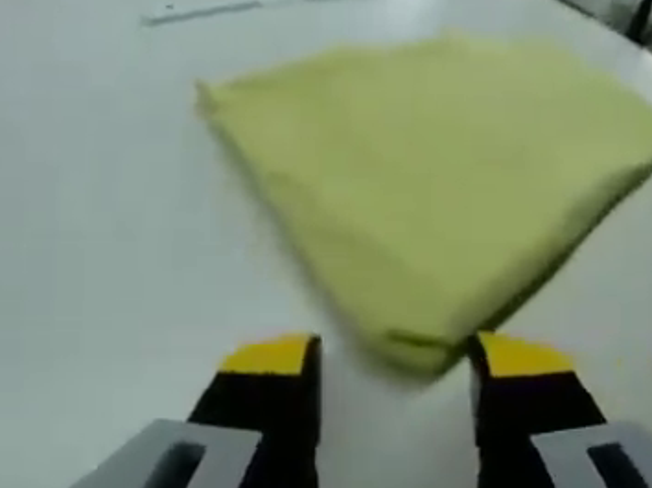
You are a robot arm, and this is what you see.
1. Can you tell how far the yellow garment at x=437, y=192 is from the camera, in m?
0.190 meters.
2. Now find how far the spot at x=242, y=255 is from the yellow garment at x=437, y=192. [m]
0.100 meters.
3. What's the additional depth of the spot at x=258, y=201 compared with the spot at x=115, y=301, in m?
0.039 meters.
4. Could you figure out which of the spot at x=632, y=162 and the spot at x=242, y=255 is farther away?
The spot at x=632, y=162.
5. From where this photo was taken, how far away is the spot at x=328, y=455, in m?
0.116 meters.
